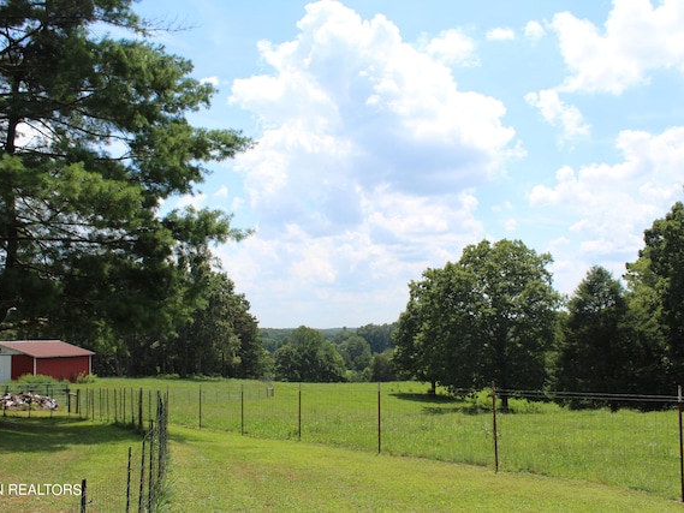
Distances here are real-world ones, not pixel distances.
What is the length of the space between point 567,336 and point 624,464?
25.4 m

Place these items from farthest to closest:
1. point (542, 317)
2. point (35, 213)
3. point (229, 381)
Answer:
point (229, 381), point (542, 317), point (35, 213)

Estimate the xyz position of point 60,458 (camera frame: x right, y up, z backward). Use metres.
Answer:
(-6.41, -4.61, -13.24)

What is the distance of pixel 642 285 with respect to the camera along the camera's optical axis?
140 feet

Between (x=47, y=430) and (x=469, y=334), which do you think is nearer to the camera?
(x=47, y=430)

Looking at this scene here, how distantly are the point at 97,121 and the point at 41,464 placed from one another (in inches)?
422

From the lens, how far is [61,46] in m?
16.8

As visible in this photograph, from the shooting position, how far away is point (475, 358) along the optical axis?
3447 centimetres

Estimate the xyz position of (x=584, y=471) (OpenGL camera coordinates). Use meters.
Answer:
(5.33, -4.73, -12.41)

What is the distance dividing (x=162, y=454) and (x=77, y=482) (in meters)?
2.12

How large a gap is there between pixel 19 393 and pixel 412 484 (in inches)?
932

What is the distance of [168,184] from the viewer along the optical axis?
1868 centimetres

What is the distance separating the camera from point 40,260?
17.8m

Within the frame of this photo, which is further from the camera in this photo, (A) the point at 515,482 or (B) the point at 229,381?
(B) the point at 229,381

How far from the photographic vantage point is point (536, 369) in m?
34.1

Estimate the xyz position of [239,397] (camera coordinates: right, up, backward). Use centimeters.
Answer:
(-758, -1047, -4280)

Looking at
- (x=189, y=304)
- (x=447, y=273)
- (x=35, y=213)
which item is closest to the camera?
(x=35, y=213)

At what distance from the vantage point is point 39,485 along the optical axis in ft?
33.2

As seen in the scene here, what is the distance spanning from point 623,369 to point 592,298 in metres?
4.70

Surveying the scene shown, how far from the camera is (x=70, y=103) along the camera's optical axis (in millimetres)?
17223

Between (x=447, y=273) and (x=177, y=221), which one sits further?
(x=447, y=273)

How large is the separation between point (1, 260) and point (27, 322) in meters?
2.44

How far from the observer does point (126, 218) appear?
49.3 feet
